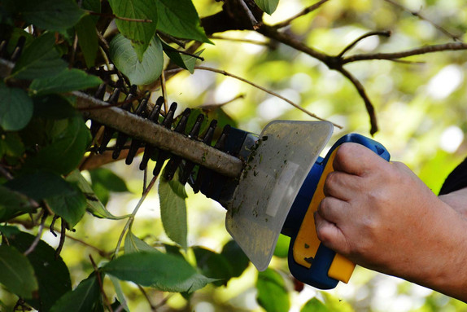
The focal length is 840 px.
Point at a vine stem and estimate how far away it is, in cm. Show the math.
Location: (133, 214)
Opposite edges: (113, 257), (154, 175)
Span in pixels = √((154 - 113)² + (257 - 175)²) = 92 px
Actual span ≈ 6.8 cm
Depth = focal length × actual span / span in pixels = 840 × 6.8 / 92 = 62.1 cm
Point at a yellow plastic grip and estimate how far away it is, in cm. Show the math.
Location: (311, 236)
Opposite edges: (329, 275), (333, 150)
Span in pixels = √((333 - 329)² + (275 - 150)²) = 125 px
Actual span ≈ 10.3 cm
Depth = focal length × actual span / span in pixels = 840 × 10.3 / 125 = 69.2 cm
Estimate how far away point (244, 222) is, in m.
0.684
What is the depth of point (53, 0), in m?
0.490
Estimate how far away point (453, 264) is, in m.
0.703
